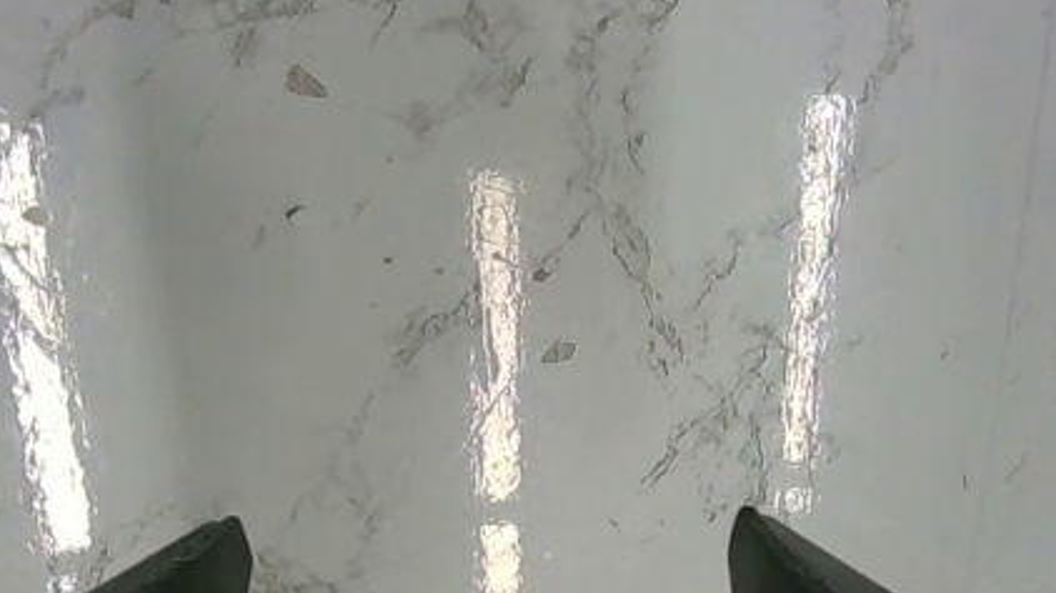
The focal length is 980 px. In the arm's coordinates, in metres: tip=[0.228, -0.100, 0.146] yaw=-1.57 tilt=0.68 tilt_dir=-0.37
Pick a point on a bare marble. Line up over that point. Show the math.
Bare marble: at (481, 268)
Spot straight below the gripper: (350, 368)
Error right in the picture ≈ 0.038 m
Error up in the picture ≈ 0.026 m
Picture right, in the arm's axes = (cos(yaw), sin(yaw)) = (cos(-1.57), sin(-1.57)) = (0.001, -1.000)
Picture up, in the arm's axes = (-sin(yaw), cos(yaw)) = (1.000, 0.001)
Move = error right × picture right + error up × picture up = 0.038 × (0.001, -1.000) + 0.026 × (1.000, 0.001) = (0.026, -0.038) m
Goal = tip + move = (0.228, -0.100) + (0.026, -0.038) = (0.254, -0.138) m
Length of the move = √(0.026² + (-0.038)²) = 0.046 m
Already lined up (within 0.02 m)? 0.046 ≥ 0.02, so no
